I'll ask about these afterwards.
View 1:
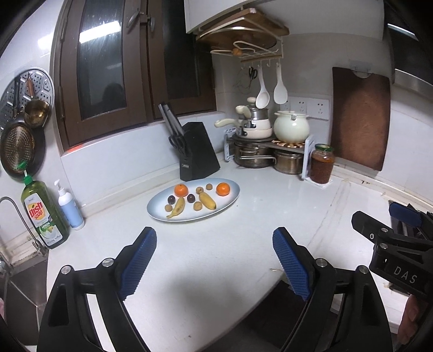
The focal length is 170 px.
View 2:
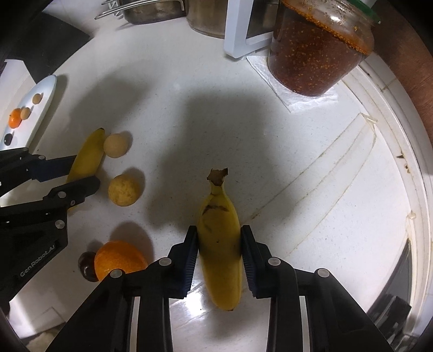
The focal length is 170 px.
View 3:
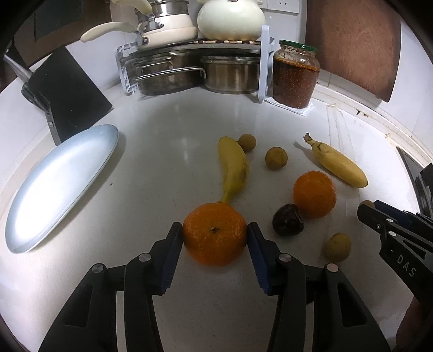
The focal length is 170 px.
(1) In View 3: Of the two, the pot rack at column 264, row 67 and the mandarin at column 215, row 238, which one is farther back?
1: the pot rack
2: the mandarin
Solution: 1
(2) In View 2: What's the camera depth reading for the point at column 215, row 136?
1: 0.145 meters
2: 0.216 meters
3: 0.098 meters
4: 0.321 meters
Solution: 1
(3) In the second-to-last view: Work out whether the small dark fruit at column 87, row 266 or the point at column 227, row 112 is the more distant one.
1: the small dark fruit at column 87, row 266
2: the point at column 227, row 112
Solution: 2
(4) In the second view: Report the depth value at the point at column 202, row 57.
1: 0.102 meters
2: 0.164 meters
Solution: 2
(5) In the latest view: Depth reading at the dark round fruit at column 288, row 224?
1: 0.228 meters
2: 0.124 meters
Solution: 2
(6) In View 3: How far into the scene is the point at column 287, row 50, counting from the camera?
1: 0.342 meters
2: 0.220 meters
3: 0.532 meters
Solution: 2
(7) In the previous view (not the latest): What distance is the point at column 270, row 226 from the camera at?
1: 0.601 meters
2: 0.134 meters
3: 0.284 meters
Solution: 2
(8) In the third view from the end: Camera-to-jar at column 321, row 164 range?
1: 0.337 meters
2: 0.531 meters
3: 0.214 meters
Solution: 2
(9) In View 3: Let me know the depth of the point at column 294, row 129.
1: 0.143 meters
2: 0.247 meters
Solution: 2
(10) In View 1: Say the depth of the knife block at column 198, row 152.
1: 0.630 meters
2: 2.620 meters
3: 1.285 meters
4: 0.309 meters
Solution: 1
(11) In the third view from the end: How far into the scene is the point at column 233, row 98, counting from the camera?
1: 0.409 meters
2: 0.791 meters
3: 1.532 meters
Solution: 2
